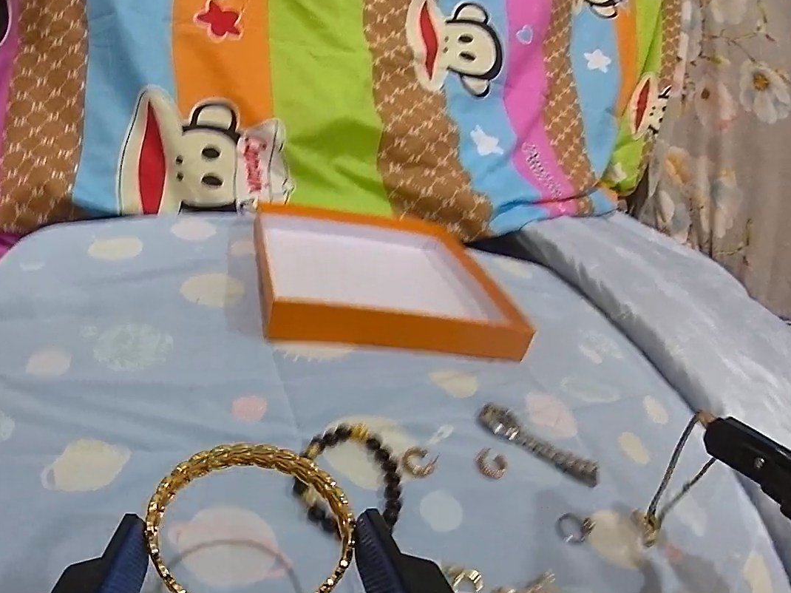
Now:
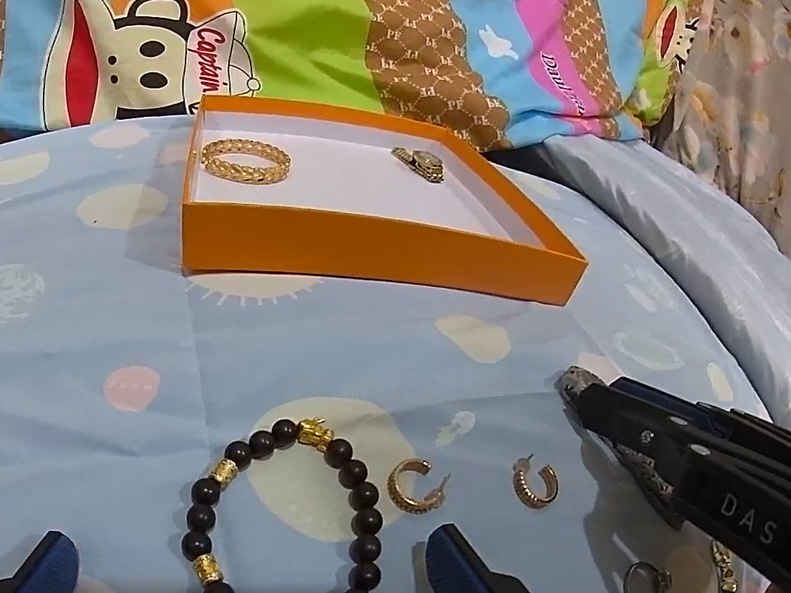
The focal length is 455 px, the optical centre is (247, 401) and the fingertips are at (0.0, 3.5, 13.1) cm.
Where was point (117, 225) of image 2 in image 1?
[215, 304]
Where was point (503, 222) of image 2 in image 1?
[480, 303]
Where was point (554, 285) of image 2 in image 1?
[511, 348]
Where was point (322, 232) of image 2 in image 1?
[360, 319]
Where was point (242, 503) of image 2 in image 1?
[322, 469]
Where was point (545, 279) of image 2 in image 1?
[504, 345]
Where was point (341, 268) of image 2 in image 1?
[370, 340]
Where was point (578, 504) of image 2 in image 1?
[519, 477]
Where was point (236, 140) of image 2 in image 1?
[292, 244]
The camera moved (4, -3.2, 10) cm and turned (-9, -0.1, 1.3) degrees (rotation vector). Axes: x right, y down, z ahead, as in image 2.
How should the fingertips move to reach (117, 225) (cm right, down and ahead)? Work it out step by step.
In image 1: (215, 304)
Lens distortion: too large to triangulate
Estimated depth ~ 21.3 cm
Right of the camera ~ -6.6 cm
Down from the camera ~ -8.9 cm
From the fingertips = (right, down, depth) - fingertips = (-6.6, -8.9, 21.3) - (0.0, 3.5, 13.1) = (-6.6, -12.4, 8.2) cm
Is that point where the fingertips would close? no
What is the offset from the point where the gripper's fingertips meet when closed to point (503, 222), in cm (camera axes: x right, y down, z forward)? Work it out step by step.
In image 1: (480, 303)
Lens distortion: too large to triangulate
Estimated depth ~ 25.3 cm
Right of the camera ~ 17.2 cm
Down from the camera ~ -11.9 cm
From the fingertips = (right, down, depth) - fingertips = (17.2, -11.9, 25.3) - (0.0, 3.5, 13.1) = (17.2, -15.4, 12.2) cm
Is that point where the fingertips would close? no
